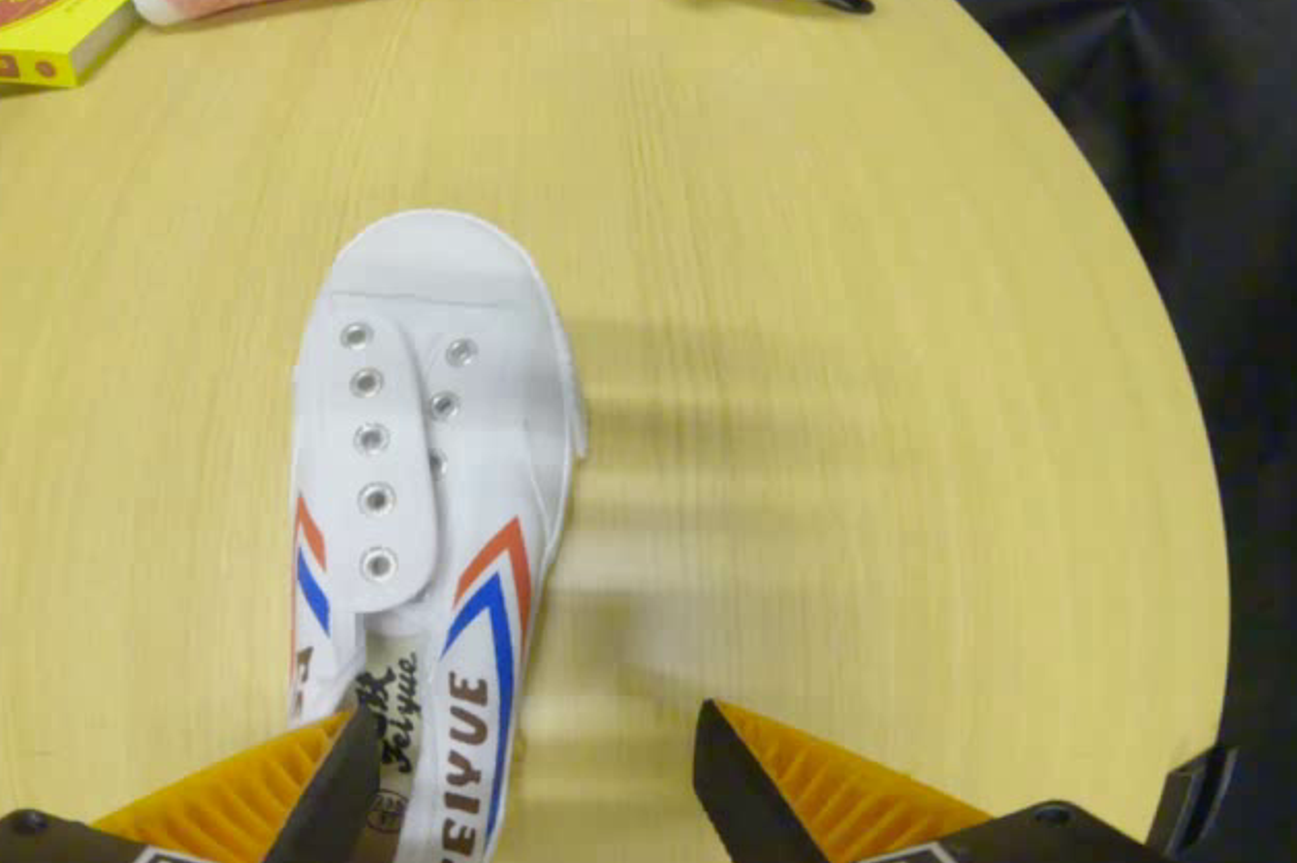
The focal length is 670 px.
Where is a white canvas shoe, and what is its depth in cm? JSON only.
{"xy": [434, 376], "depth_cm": 16.7}
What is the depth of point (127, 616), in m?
0.18
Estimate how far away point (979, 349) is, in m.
0.24
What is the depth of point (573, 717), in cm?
17.9
